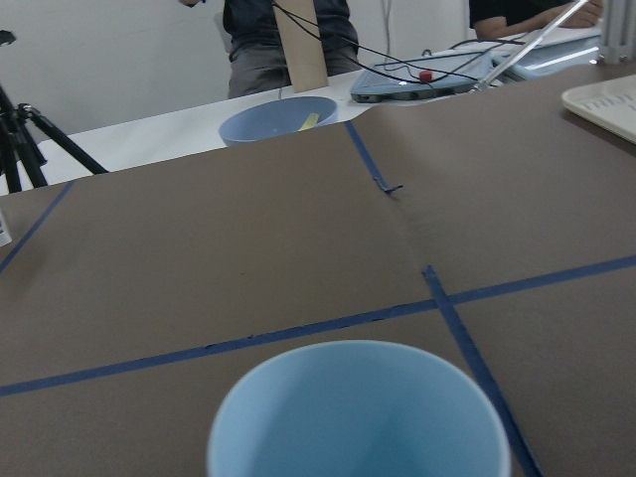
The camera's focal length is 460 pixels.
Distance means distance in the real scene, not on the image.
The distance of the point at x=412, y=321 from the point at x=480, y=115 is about 35.9 centimetres.
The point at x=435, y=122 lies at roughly 57.0 centimetres from the camera.
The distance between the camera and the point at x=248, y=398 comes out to 17.6 centimetres.
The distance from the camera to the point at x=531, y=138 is 48.4 centimetres.
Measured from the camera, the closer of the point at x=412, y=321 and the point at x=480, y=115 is the point at x=412, y=321.
